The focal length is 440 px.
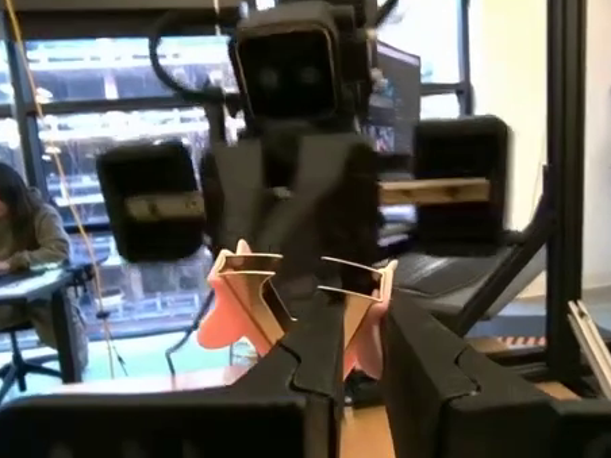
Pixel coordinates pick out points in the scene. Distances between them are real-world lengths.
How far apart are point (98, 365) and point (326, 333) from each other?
2807mm

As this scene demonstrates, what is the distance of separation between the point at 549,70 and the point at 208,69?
2869mm

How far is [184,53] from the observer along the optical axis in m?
3.052

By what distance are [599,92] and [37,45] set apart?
396.0cm

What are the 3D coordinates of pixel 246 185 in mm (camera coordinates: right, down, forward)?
(-23, -17, 176)

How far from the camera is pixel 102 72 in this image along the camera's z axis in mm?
3038

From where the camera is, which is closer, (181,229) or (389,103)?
(181,229)

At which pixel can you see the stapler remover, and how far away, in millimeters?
(229, 318), 131 millimeters

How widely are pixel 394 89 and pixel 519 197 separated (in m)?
2.167

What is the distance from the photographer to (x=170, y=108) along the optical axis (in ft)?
10.260

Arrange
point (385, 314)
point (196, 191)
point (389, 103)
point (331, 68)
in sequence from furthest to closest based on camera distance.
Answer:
point (389, 103)
point (196, 191)
point (331, 68)
point (385, 314)

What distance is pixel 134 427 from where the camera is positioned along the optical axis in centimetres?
3.6

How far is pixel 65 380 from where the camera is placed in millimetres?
2059

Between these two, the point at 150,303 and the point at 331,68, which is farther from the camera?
the point at 150,303

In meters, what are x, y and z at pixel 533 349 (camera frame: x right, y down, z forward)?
(0.342, 0.181, 0.644)

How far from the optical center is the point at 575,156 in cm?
54.2

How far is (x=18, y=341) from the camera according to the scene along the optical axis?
101.25 inches

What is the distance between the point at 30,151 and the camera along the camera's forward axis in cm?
299.7
